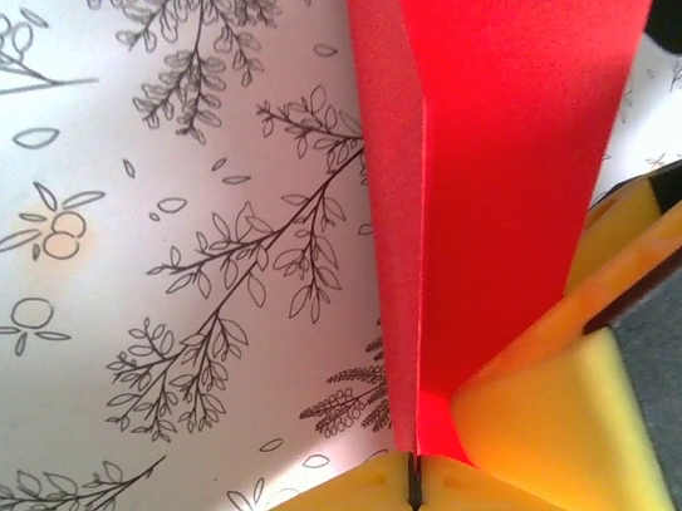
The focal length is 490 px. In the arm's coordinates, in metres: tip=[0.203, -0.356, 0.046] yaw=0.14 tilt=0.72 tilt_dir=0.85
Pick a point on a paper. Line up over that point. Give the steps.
Paper: pixel (181, 167)
Where the gripper would land: (343, 441)
Error right in the image ≈ -0.036 m
Error up in the image ≈ 0.062 m
Image right, in the arm's axes = (cos(yaw), sin(yaw)) = (cos(0.14), sin(0.14)) = (0.990, 0.140)
Image up, in the arm's axes = (-sin(yaw), cos(yaw)) = (-0.140, 0.990)
Move = error right × image right + error up × image up = -0.036 × (0.990, 0.140) + 0.062 × (-0.140, 0.990) = (-0.044, 0.056) m
Target = tip + move = (0.203, -0.356) + (-0.044, 0.056) = (0.159, -0.300) m
Distance to move = √((-0.044)² + 0.056²) = 0.071 m
Lined up before moving (within 0.02 m)? 0.071 ≥ 0.02, so no
